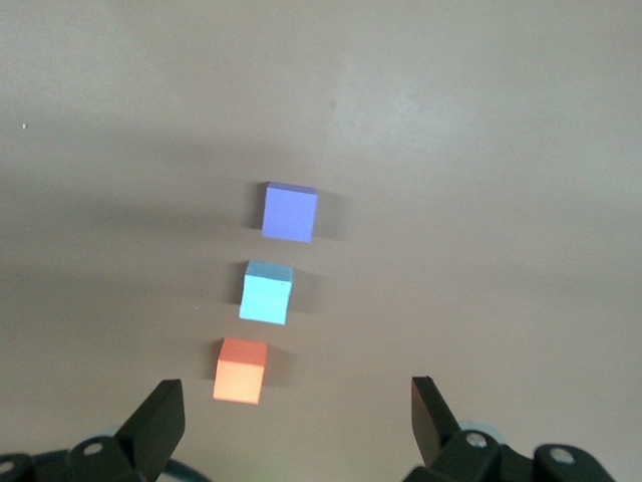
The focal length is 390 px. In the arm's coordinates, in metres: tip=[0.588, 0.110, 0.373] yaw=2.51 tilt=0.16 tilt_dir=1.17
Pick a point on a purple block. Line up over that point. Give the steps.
Purple block: pixel (291, 205)
Going straight down, the gripper lands at: (301, 221)
Offset right in the image ≈ -0.012 m
Offset up in the image ≈ 0.020 m
Image right, in the arm's axes = (cos(yaw), sin(yaw)) = (cos(2.51), sin(2.51)) = (-0.807, 0.590)
Image up, in the arm's axes = (-sin(yaw), cos(yaw)) = (-0.590, -0.807)
Move = offset right · image right + offset up · image up = -0.012 · (-0.807, 0.590) + 0.020 · (-0.590, -0.807) = (-0.002, -0.023) m
Target = tip + move = (0.588, 0.110) + (-0.002, -0.023) = (0.586, 0.087) m
Length of the move = √((-0.002)² + (-0.023)²) = 0.023 m
Lined up already (within 0.02 m)? 0.023 ≥ 0.02, so no
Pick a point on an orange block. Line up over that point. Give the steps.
Orange block: pixel (242, 358)
Going straight down, the gripper lands at: (301, 221)
Offset right in the image ≈ -0.087 m
Offset up in the image ≈ -0.193 m
Image right, in the arm's axes = (cos(yaw), sin(yaw)) = (cos(2.51), sin(2.51)) = (-0.807, 0.590)
Image up, in the arm's axes = (-sin(yaw), cos(yaw)) = (-0.590, -0.807)
Move = offset right · image right + offset up · image up = -0.087 · (-0.807, 0.590) + (-0.193) · (-0.590, -0.807) = (0.184, 0.104) m
Target = tip + move = (0.588, 0.110) + (0.184, 0.104) = (0.772, 0.214) m
Length of the move = √(0.184² + 0.104²) = 0.211 m
Lined up already (within 0.02 m)? 0.211 ≥ 0.02, so no
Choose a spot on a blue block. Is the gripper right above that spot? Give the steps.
Blue block: pixel (268, 281)
Going straight down, the gripper lands at: (301, 221)
Offset right in the image ≈ -0.043 m
Offset up in the image ≈ -0.076 m
Image right, in the arm's axes = (cos(yaw), sin(yaw)) = (cos(2.51), sin(2.51)) = (-0.807, 0.590)
Image up, in the arm's axes = (-sin(yaw), cos(yaw)) = (-0.590, -0.807)
Move = offset right · image right + offset up · image up = -0.043 · (-0.807, 0.590) + (-0.076) · (-0.590, -0.807) = (0.080, 0.036) m
Target = tip + move = (0.588, 0.110) + (0.080, 0.036) = (0.668, 0.146) m
Length of the move = √(0.080² + 0.036²) = 0.088 m
Lined up (within 0.02 m)? 0.088 ≥ 0.02, so no
